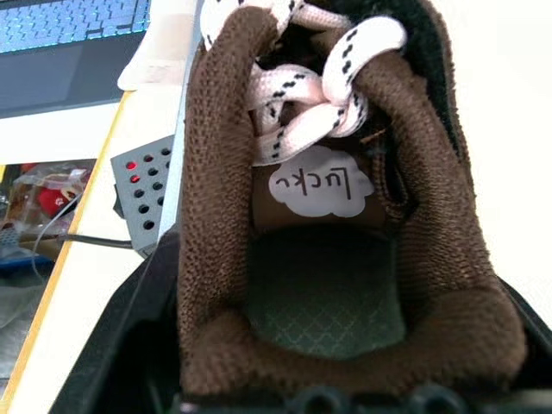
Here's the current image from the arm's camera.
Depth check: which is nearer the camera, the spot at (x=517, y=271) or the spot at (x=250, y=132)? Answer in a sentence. Checking the spot at (x=517, y=271) against the spot at (x=250, y=132), the one with less depth is the spot at (x=250, y=132).
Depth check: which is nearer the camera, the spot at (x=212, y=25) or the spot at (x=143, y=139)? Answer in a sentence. Checking the spot at (x=212, y=25) against the spot at (x=143, y=139), the one with less depth is the spot at (x=212, y=25).
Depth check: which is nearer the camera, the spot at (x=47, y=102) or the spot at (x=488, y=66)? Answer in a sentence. Checking the spot at (x=47, y=102) against the spot at (x=488, y=66), the one with less depth is the spot at (x=488, y=66).
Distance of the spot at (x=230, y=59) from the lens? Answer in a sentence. Measured from the camera, the spot at (x=230, y=59) is 57 millimetres away.
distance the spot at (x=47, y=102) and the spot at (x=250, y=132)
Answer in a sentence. The distance from the spot at (x=47, y=102) to the spot at (x=250, y=132) is 372 millimetres.
